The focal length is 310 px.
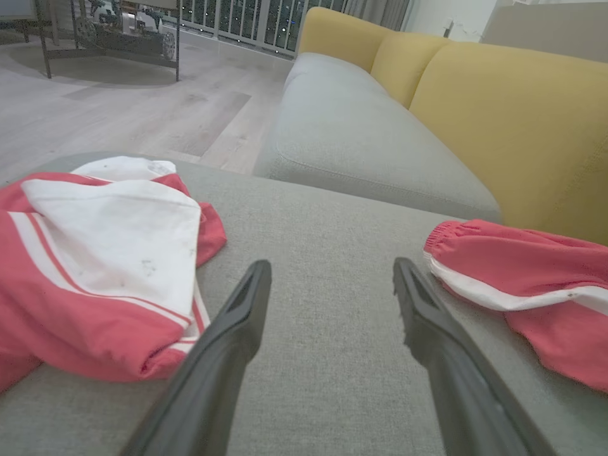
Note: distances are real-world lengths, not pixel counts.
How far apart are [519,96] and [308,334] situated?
88.3cm

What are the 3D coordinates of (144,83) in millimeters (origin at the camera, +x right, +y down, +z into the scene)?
(-950, -865, 1942)

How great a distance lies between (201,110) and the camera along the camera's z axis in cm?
177.1

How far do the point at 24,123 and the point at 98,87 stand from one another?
2.004ft

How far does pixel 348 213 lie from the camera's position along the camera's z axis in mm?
381

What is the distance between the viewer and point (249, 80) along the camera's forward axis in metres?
2.709

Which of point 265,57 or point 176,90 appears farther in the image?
point 265,57

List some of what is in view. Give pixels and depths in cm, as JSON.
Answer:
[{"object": "pale wooden floor", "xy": [51, 107], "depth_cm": 136.9}, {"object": "mustard-yellow upholstered backrest", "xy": [558, 126], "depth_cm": 61.6}]

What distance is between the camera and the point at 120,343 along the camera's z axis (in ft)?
0.466

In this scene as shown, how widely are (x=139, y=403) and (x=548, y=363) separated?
283 mm

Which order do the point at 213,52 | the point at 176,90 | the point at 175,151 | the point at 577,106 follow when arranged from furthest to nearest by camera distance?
1. the point at 213,52
2. the point at 176,90
3. the point at 175,151
4. the point at 577,106

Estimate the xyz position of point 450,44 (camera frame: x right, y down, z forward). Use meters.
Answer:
(0.657, -0.827, 1.350)

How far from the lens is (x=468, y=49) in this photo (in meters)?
1.143

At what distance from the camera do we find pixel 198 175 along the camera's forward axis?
1.316 ft

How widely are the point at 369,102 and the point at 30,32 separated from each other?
264.4cm

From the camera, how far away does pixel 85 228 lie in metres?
0.209

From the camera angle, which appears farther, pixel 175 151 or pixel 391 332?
pixel 175 151

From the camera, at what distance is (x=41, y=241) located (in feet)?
0.670
